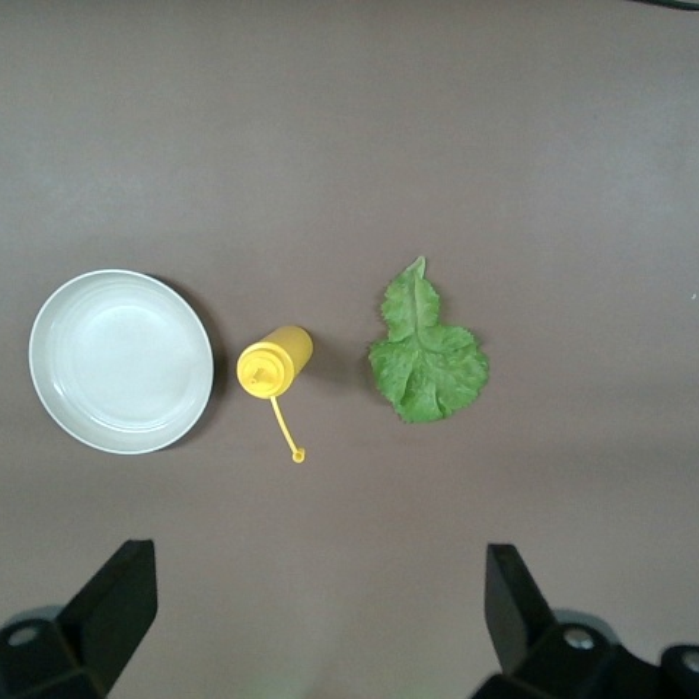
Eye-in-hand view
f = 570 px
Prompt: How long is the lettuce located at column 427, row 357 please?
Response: 14.2 cm.

